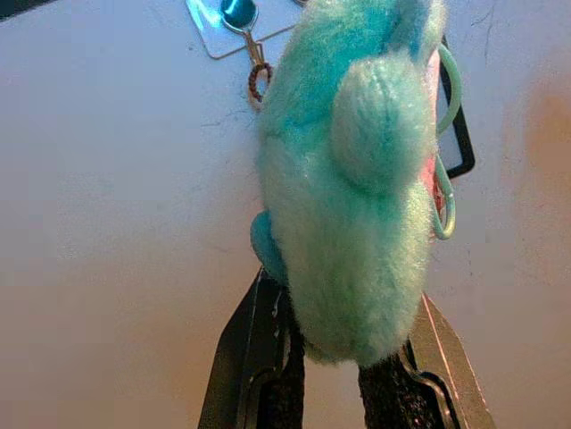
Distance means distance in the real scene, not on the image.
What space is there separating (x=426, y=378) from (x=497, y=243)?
0.283 metres

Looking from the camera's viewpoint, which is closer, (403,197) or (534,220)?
(403,197)

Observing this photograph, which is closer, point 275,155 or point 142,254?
point 275,155

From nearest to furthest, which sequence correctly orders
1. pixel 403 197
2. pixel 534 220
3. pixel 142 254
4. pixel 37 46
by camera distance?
pixel 403 197 < pixel 37 46 < pixel 142 254 < pixel 534 220

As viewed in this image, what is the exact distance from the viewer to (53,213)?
0.231m

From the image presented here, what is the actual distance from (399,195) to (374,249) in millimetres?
10

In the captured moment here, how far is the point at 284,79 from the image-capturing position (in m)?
0.069

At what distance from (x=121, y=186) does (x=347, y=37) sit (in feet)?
0.673

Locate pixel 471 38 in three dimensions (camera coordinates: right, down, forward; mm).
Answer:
(122, -116, 240)

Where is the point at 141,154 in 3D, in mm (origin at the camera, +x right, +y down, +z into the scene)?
(-92, -37, 228)

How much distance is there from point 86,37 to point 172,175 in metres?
0.089

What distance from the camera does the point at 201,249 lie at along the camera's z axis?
255 millimetres

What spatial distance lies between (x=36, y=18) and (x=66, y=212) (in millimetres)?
111

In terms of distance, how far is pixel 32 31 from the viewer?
7.67 inches

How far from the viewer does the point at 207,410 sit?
6.3 cm

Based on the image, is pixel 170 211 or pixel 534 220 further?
pixel 534 220

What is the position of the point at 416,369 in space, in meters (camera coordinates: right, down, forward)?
(0.023, 0.028, 0.066)

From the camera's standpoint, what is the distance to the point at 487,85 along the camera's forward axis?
0.253 metres

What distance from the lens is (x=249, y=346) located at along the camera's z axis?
6.9cm

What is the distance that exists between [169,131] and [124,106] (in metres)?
0.029

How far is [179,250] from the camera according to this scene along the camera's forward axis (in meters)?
0.253

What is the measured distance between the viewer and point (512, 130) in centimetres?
26.9

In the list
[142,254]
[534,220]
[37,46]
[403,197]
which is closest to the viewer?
[403,197]
